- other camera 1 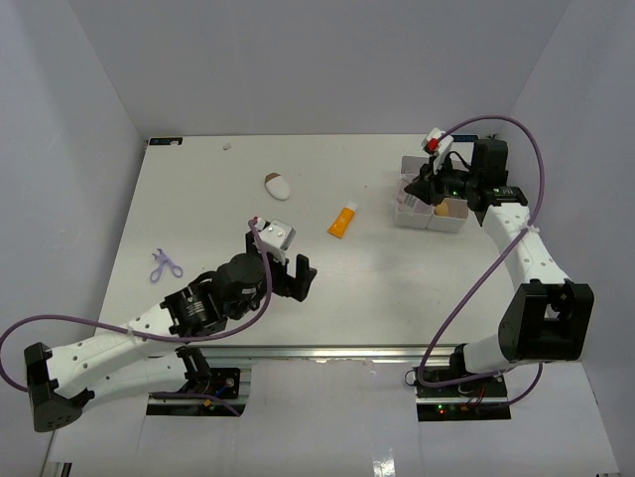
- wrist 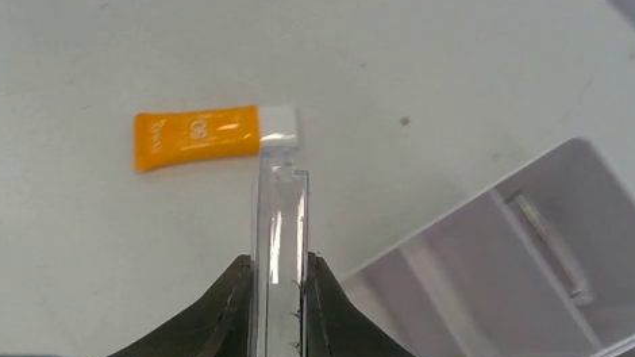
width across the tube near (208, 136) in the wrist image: 3.4 centimetres.
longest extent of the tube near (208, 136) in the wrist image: 11.5 centimetres.
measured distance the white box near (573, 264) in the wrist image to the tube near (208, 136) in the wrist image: 24.3 centimetres.
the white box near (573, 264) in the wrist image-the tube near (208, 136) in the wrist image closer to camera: The white box.
